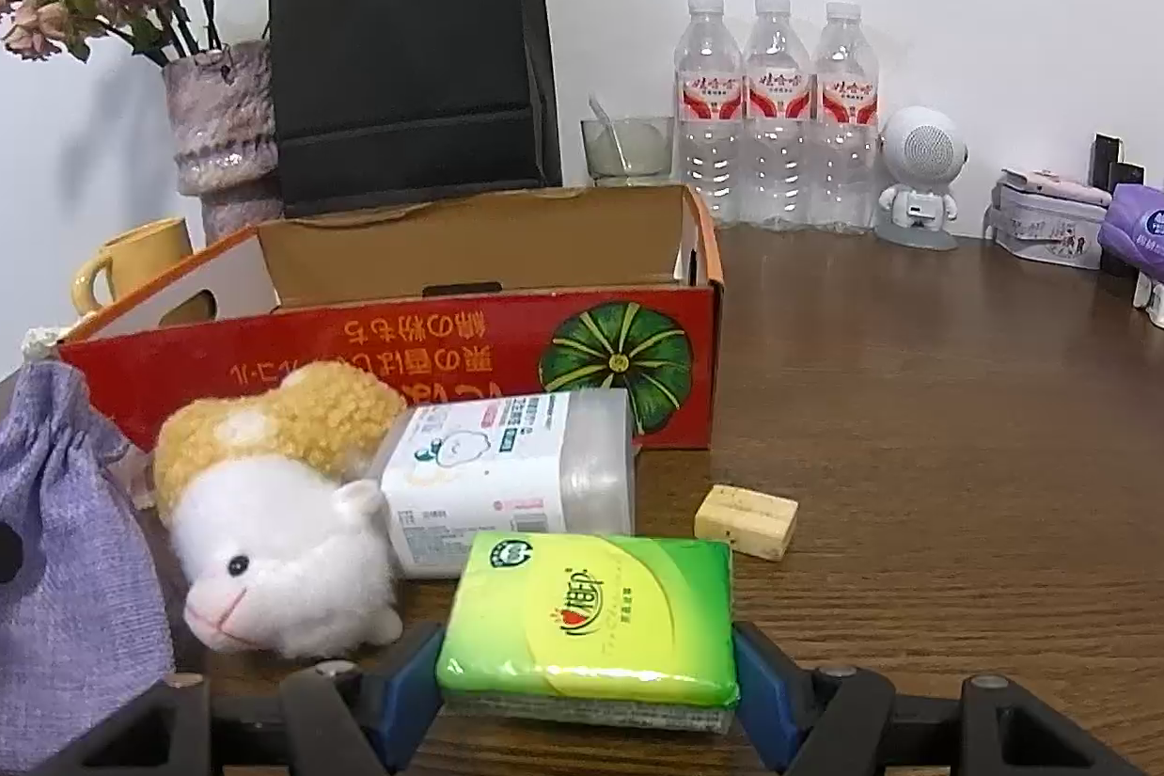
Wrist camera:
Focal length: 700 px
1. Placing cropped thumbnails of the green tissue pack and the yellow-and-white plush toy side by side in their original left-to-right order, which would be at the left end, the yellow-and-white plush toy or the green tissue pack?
the yellow-and-white plush toy
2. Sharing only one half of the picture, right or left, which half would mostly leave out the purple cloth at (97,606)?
right
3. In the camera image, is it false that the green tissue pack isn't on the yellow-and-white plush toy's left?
no
